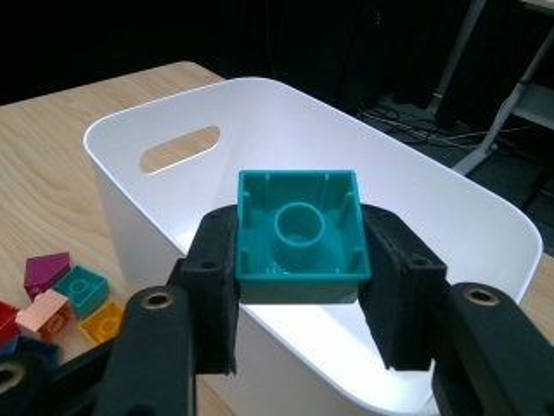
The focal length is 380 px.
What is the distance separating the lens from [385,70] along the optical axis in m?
2.004

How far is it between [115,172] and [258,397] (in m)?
0.186

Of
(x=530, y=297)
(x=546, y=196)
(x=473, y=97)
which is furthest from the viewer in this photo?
(x=473, y=97)

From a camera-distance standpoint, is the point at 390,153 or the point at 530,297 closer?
the point at 390,153

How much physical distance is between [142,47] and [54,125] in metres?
0.845

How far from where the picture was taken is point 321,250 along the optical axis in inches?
3.86

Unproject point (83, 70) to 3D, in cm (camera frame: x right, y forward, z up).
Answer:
(-56.8, 108.6, 40.5)

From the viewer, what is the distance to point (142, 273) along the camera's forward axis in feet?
0.844

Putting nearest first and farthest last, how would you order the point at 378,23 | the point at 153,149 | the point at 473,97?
the point at 153,149 → the point at 378,23 → the point at 473,97

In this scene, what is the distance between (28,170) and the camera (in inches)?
16.59

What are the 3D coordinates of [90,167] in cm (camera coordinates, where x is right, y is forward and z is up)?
(-22.2, 44.1, 4.9)

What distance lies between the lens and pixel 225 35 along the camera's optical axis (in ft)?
4.826

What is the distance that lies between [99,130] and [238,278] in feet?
0.680

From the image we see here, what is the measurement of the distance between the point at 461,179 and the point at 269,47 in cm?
147.3

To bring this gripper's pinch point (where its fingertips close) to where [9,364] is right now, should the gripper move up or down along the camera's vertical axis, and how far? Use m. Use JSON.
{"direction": "down", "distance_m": 0.017}

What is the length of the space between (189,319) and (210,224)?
33 mm

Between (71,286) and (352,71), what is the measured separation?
5.291 ft

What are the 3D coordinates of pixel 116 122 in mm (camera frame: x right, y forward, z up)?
(-112, 259, 60)

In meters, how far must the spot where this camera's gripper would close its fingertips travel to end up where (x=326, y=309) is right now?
0.241

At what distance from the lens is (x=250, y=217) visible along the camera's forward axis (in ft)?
0.353

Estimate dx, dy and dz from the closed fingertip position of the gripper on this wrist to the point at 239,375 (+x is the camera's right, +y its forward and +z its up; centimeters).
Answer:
(-2.6, 9.7, -8.7)

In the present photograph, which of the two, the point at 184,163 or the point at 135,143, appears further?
the point at 184,163

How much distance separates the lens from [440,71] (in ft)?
7.013

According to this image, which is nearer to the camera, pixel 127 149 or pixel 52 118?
pixel 127 149

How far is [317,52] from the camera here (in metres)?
1.570

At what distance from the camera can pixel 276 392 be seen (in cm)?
18.4

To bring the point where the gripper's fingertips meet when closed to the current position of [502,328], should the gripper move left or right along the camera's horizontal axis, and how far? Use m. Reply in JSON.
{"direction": "right", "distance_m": 0.031}
